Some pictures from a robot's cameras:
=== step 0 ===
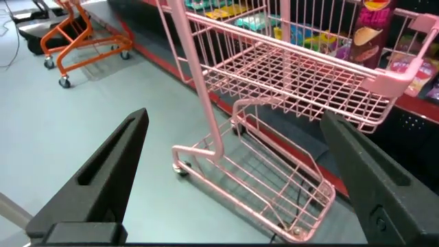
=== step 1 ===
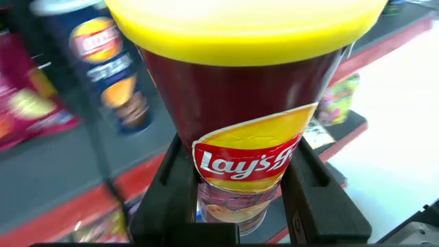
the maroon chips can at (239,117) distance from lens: 0.056 meters.
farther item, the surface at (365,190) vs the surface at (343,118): The surface at (365,190).
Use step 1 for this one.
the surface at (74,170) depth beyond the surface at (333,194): 0.237 meters.
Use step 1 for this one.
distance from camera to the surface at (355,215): 0.068 meters.
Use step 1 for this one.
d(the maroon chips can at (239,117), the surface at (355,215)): 0.048 meters.
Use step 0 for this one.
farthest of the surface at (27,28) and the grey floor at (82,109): The surface at (27,28).
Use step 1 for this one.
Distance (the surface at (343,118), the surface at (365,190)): 0.532 meters.
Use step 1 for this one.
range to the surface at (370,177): 1.213 meters.
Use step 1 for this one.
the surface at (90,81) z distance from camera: 0.273 meters.
